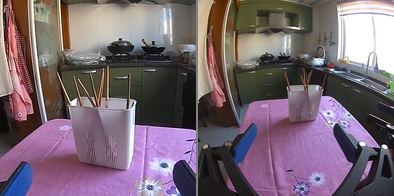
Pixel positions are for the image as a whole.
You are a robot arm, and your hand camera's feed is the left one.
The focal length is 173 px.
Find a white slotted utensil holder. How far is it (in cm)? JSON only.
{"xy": [105, 133], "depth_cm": 36.5}
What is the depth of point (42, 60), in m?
1.370
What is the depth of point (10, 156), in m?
0.462
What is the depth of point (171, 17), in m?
1.946
